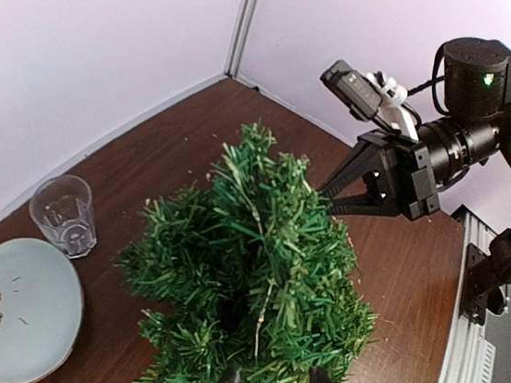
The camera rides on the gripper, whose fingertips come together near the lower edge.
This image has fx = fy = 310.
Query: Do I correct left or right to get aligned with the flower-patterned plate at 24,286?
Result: Left.
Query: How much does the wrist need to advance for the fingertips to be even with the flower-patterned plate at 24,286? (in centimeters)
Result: 18.5 cm.
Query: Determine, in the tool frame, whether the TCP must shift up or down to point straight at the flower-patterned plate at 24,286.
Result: Down.
